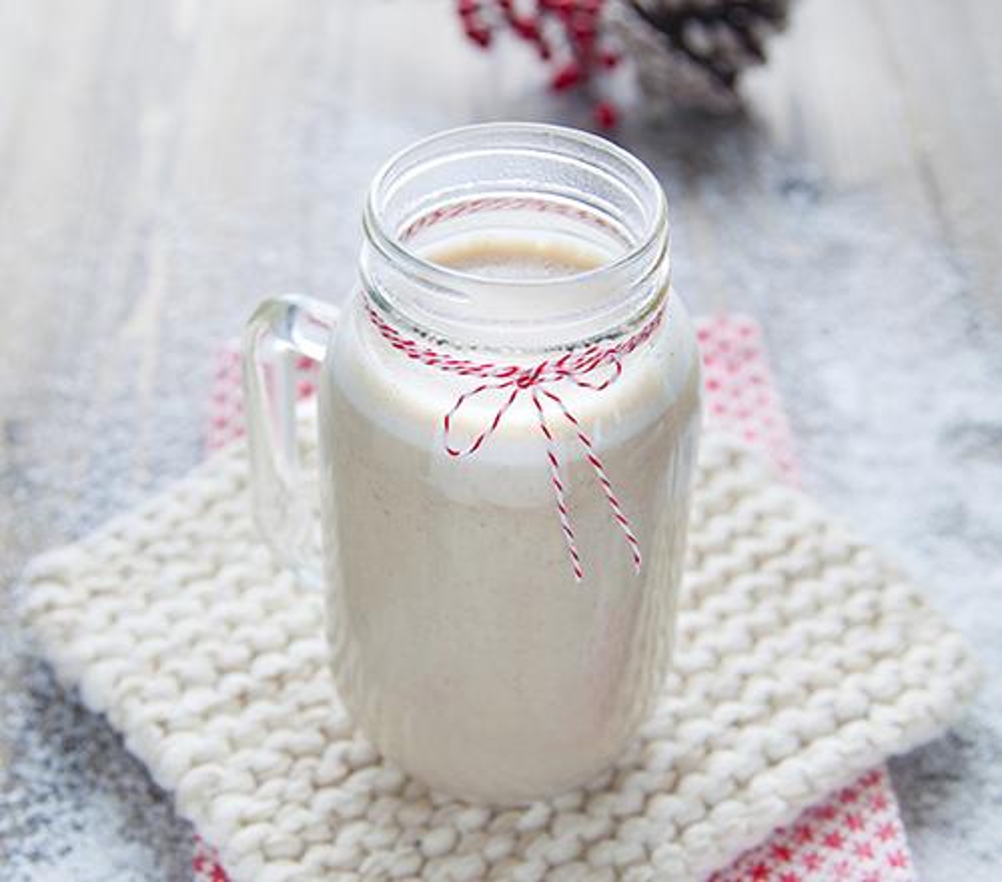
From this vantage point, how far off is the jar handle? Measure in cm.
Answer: roughly 61.8cm
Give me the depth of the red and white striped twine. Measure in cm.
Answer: roughly 53.8cm
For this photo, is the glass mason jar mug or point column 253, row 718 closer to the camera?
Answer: the glass mason jar mug
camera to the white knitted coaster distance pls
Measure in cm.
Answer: roughly 60.8cm
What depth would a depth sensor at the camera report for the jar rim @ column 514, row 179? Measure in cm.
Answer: roughly 57.9cm
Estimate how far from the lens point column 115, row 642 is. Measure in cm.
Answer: roughly 64.0cm
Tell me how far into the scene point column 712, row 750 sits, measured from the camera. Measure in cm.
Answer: roughly 62.3cm
